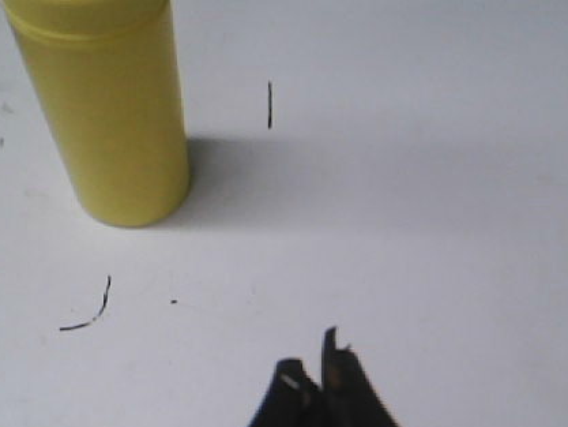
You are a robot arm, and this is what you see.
The distance between the camera and the spot at (37, 182) comes out to 38.3cm.
By my estimate, the spot at (135, 42) is 25.9cm from the camera.
Looking through the camera, the spot at (421, 71) is about 44.8cm away.
The photo places the spot at (350, 397) at a depth of 9.4cm.
